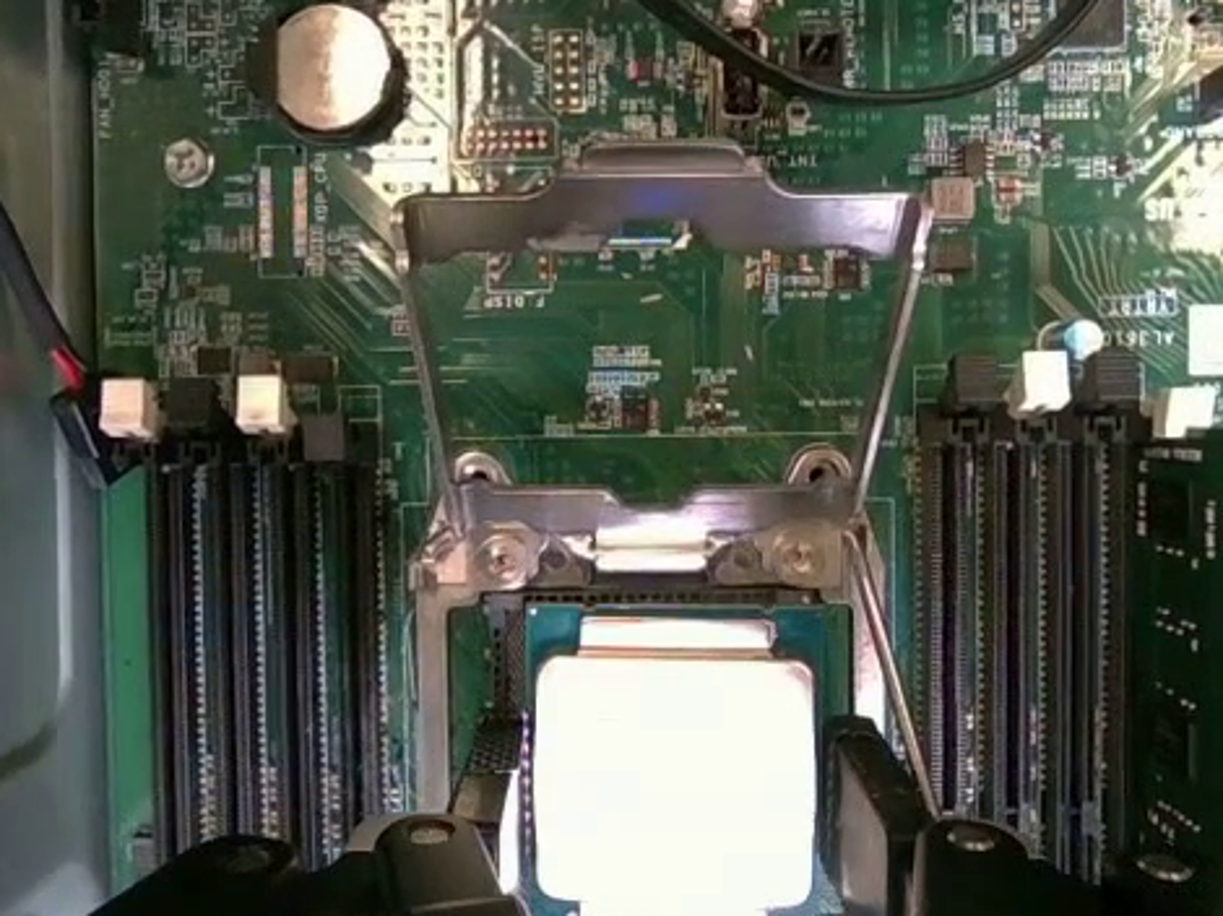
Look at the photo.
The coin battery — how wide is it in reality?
Something like 2.3 cm.
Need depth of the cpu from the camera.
13.7 cm, roughly.
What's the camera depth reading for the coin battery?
16.2 cm or so.
